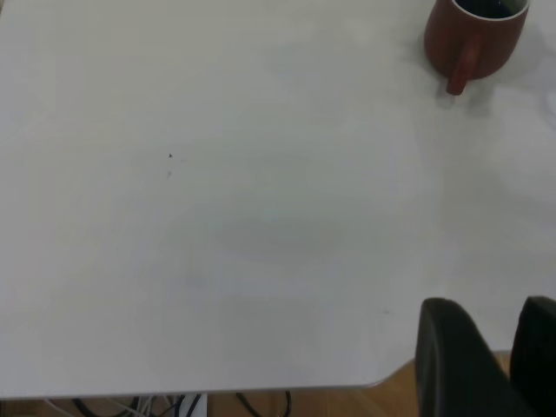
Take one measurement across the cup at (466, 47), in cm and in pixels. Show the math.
Actual size ~ 9.1 cm
Endpoints: (424, 47), (514, 47)
Apparent size = 514 - 424 = 90 px
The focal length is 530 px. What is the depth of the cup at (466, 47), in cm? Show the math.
Distance = focal length * actual size / apparent size = 530 * 9.1 / 90 = 53.6 cm
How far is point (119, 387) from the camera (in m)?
0.45
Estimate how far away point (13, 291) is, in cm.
48.7
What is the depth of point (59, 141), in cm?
55.6
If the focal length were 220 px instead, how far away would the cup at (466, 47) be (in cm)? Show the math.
Distance = focal length * actual size / apparent size = 220 * 9.1 / 90 = 22.2 cm
